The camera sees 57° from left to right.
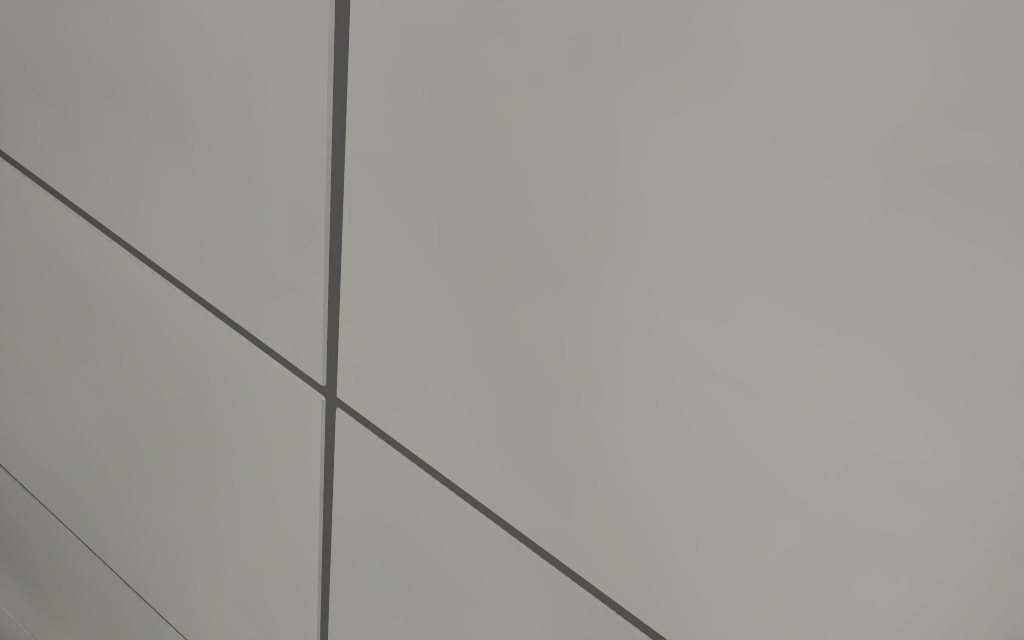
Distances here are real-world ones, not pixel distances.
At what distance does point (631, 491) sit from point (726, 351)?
58 millimetres

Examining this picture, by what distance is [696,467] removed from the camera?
0.740ft

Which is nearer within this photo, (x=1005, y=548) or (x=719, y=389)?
(x=1005, y=548)

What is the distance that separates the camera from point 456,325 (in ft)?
0.84

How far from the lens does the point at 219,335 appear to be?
0.34m

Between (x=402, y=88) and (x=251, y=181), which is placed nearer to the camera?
(x=402, y=88)

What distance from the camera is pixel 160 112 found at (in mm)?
295

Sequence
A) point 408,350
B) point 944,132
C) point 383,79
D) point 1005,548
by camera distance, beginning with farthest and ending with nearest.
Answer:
point 408,350 > point 383,79 > point 1005,548 > point 944,132

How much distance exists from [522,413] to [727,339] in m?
0.07

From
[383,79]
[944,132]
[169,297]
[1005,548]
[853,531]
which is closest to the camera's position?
[944,132]

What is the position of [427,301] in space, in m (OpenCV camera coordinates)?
(-0.023, -0.005, 0.258)

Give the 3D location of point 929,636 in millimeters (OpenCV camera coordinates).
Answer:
(91, 69, 207)

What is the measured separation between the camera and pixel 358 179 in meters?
0.25

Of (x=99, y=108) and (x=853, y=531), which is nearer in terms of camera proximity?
(x=853, y=531)

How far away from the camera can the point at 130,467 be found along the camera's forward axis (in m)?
0.47

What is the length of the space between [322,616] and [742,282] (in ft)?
0.96

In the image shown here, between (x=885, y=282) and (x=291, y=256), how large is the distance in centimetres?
17.9

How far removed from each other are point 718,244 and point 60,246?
30.4 centimetres

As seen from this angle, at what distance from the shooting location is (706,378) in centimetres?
21.0

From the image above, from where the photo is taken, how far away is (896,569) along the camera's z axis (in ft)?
0.67

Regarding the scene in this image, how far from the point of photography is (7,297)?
46.1 centimetres

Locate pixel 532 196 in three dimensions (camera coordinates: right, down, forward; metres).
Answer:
(0.005, -0.028, 0.216)

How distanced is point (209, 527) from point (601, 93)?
0.33m
